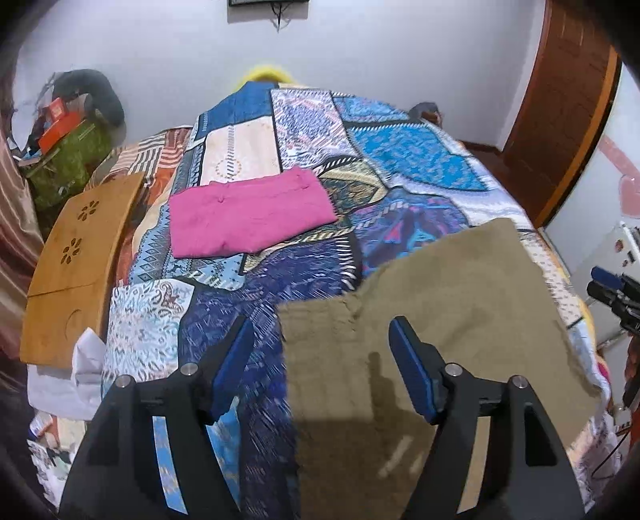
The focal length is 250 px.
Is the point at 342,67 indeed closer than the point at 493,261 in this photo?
No

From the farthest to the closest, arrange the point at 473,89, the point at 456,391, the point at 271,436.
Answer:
the point at 473,89, the point at 271,436, the point at 456,391

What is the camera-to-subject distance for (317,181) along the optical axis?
1.329ft

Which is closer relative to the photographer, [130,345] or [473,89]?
[130,345]

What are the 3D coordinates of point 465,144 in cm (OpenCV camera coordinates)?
(126.9, -100.1, 173.3)

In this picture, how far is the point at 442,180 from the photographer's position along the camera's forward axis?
1.381 feet

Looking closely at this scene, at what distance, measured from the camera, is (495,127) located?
160.8 cm

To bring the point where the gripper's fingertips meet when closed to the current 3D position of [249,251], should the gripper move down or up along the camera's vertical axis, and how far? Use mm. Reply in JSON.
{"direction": "up", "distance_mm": 45}

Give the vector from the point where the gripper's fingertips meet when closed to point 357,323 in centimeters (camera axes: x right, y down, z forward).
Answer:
(2.7, 1.5, 4.7)

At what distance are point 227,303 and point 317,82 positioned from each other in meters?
1.405

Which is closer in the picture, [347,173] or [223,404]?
[223,404]

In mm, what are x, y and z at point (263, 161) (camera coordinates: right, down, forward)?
(-120, -198, 469)

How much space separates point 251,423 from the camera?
159mm

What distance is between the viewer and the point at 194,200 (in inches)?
15.50

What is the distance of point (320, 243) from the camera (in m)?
0.298

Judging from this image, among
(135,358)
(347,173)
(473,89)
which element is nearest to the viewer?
(135,358)

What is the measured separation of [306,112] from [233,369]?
1.956ft

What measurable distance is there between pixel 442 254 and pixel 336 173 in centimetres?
24.3

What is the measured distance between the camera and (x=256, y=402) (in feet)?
0.552

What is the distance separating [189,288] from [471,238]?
367 millimetres

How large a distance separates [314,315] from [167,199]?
43.7 cm

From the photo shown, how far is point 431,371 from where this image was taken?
7.2 cm

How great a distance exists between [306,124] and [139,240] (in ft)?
1.392

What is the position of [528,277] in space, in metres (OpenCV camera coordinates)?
(0.294, 0.028, 0.256)

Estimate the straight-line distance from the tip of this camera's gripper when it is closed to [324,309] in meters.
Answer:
0.056

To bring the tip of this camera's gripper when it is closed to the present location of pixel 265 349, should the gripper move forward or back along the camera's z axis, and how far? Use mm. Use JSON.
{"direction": "forward", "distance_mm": 71}

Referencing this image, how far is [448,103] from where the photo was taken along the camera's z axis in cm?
139.0
